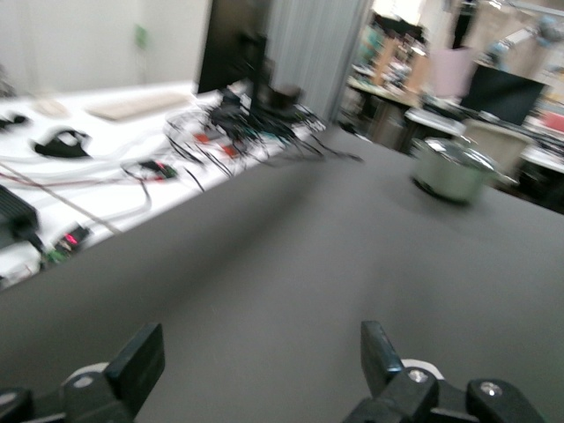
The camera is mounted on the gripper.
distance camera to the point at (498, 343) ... 619mm
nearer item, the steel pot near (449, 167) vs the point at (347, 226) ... The point at (347, 226)
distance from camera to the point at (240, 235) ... 711mm
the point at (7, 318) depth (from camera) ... 441mm
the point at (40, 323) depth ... 445mm
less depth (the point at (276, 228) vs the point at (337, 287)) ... The point at (337, 287)
